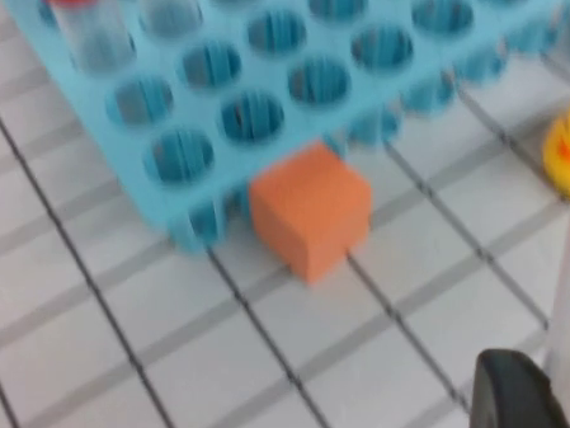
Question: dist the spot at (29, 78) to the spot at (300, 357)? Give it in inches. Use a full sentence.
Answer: The distance separating the spot at (29, 78) and the spot at (300, 357) is roughly 7.7 inches.

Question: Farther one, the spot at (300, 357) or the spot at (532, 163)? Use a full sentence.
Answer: Between the spot at (532, 163) and the spot at (300, 357), the one that lies farther from the camera is the spot at (532, 163).

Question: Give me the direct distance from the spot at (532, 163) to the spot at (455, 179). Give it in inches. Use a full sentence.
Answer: The 3D distance between the spot at (532, 163) and the spot at (455, 179) comes to 1.4 inches.

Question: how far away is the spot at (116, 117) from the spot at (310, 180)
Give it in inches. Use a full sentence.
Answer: The 3D distance between the spot at (310, 180) and the spot at (116, 117) comes to 3.1 inches.

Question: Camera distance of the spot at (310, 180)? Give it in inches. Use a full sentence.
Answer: The camera sees the spot at (310, 180) at a depth of 11.6 inches.

